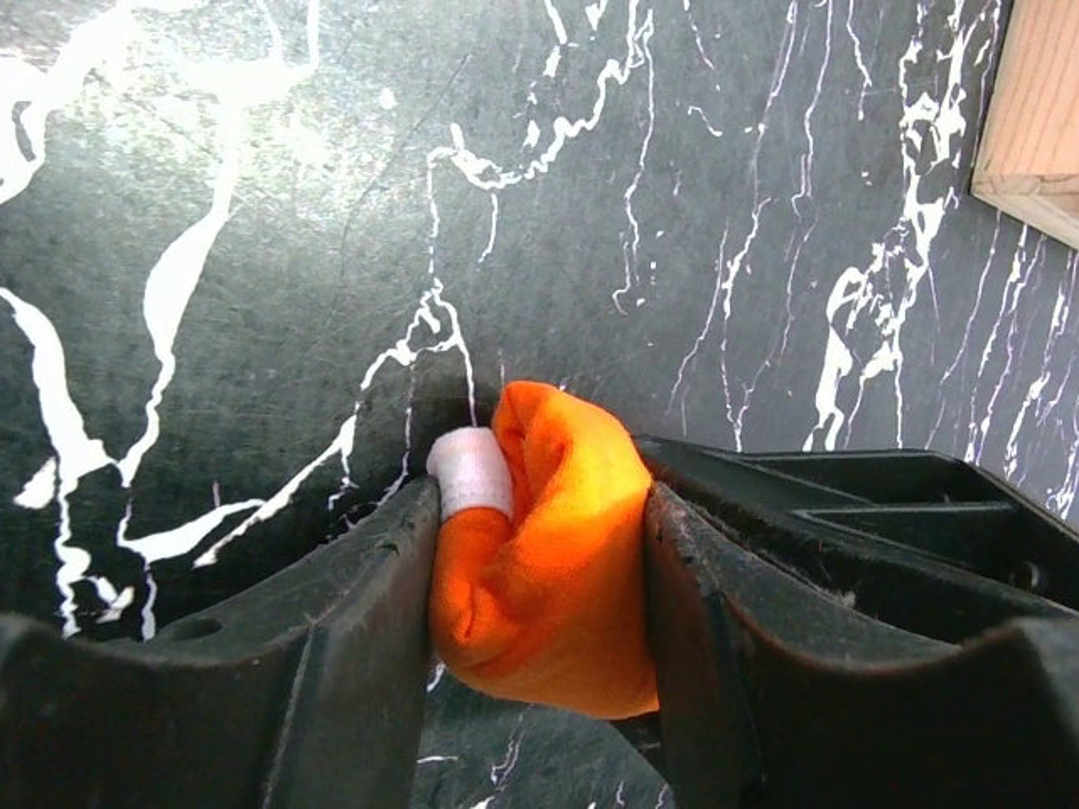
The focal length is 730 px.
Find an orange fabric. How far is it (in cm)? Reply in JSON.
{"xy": [535, 599], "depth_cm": 12.0}
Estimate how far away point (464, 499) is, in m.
0.136
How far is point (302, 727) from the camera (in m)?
0.067
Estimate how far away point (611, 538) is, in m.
0.124
